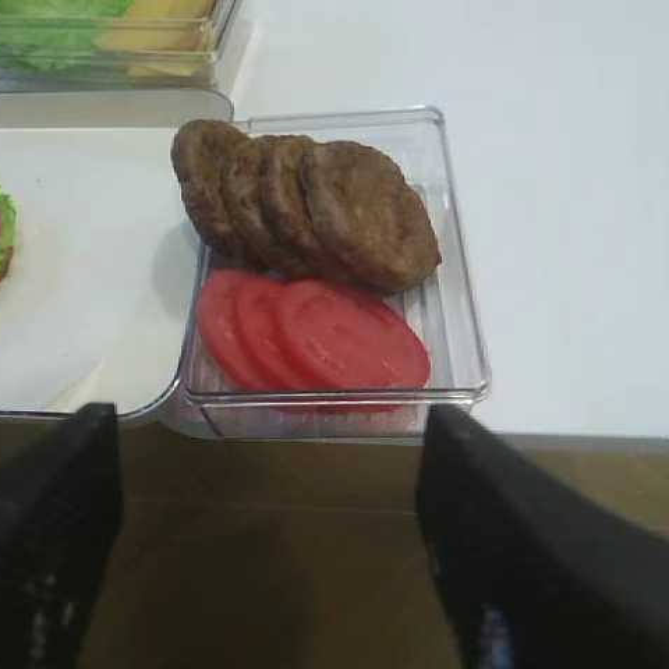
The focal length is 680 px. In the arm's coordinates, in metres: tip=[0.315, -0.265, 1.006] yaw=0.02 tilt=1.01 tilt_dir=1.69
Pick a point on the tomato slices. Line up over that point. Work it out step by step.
Tomato slices: pixel (311, 335)
Where the gripper would land: (342, 647)
Error right in the image ~ -0.004 m
Error up in the image ~ 0.124 m
Image right, in the arm's axes = (cos(yaw), sin(yaw)) = (cos(0.02), sin(0.02)) = (1.000, 0.020)
Image up, in the arm's axes = (-sin(yaw), cos(yaw)) = (-0.020, 1.000)
Move = error right * image right + error up * image up = -0.004 * (1.000, 0.020) + 0.124 * (-0.020, 1.000) = (-0.006, 0.124) m
Target = tip + move = (0.315, -0.265) + (-0.006, 0.124) = (0.309, -0.141) m
Length of the move = sqrt((-0.006)**2 + 0.124**2) = 0.124 m
Already lined up (within 0.02 m)? 0.124 >= 0.02, so no
